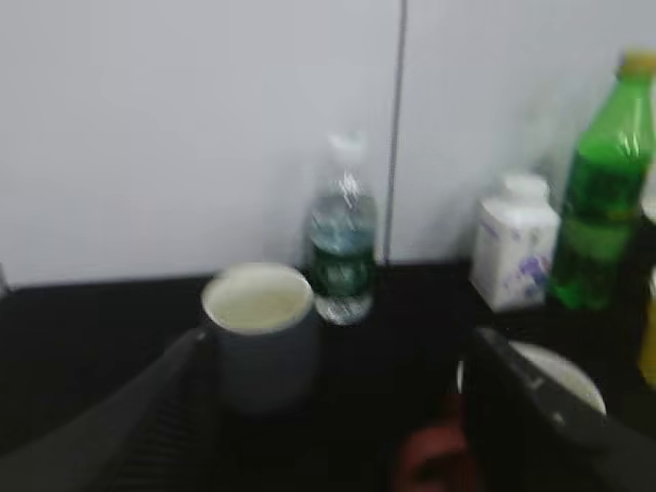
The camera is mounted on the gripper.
Input: How far into the scene is the point at (132, 222), counting from the camera?
a. 1.720 m
b. 0.944 m
c. 0.284 m
d. 0.518 m
Output: d.
Input: At what distance from the camera does the point at (190, 243) appear?
a. 0.062 m
b. 0.260 m
c. 0.533 m
d. 0.127 m
Output: c.
Input: How far away does the point at (356, 166) sit from the point where this was shot?
a. 0.154 m
b. 0.704 m
c. 0.256 m
d. 0.424 m
Output: d.
Input: Distance of the point at (167, 40) from the lens?
a. 0.934 m
b. 0.443 m
c. 1.971 m
Output: b.
